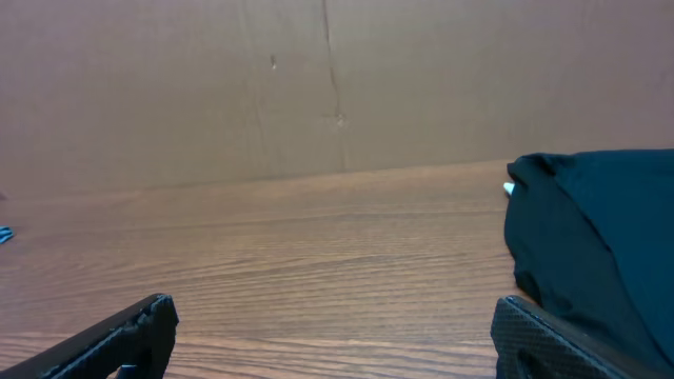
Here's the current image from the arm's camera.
[INFO] Euclidean distance to the cloth located at (x=591, y=216) from fingertips: 41.1 centimetres
